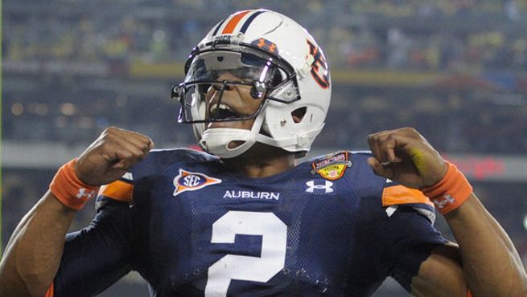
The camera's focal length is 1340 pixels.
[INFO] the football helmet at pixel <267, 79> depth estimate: 2.66 metres.
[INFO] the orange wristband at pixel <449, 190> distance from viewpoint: 2.41 metres.
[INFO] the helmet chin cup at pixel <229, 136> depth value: 2.59 metres.
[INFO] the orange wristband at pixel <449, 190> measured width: 0.07 metres.
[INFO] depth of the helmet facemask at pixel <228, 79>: 2.65 metres.
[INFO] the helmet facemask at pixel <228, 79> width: 0.22 metres.
